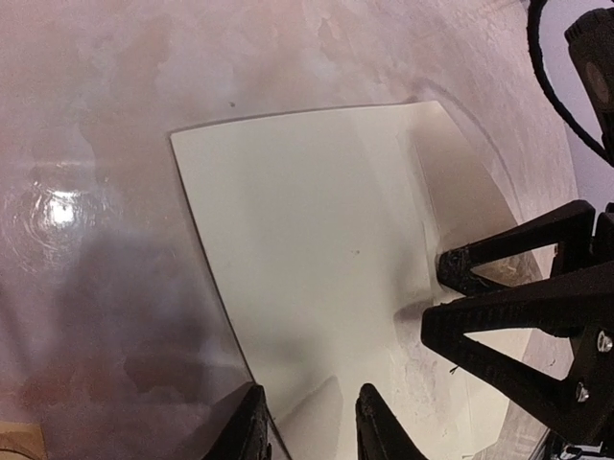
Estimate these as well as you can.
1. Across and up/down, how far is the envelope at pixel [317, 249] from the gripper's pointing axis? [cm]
0.2 centimeters to the right, 3.1 centimeters up
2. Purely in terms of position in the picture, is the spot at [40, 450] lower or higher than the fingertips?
lower
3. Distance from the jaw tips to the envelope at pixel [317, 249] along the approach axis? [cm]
~3.7 centimeters
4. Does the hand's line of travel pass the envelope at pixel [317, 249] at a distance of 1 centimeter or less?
nope
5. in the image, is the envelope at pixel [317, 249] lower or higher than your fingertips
higher
